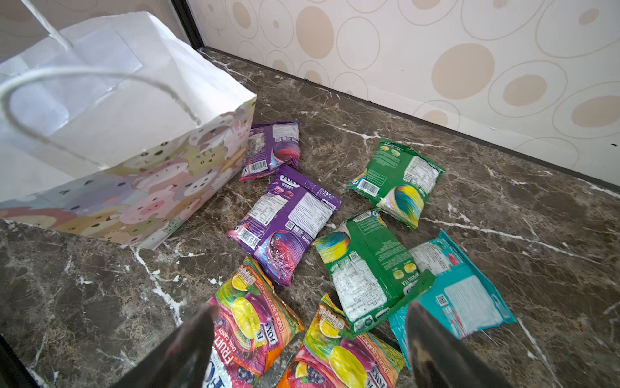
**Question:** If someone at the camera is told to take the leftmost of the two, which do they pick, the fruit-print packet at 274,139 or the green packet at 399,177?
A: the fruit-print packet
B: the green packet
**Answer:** A

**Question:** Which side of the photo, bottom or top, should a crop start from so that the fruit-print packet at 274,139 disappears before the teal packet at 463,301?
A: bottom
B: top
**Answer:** B

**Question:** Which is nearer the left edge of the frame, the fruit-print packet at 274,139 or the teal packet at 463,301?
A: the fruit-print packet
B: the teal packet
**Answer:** A

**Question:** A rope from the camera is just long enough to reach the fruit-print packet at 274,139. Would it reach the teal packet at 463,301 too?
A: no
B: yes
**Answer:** B

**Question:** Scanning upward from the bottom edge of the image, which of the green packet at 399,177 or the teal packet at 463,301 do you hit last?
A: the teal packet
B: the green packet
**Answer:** B

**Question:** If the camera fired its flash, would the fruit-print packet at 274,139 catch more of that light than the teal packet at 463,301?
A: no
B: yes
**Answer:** A

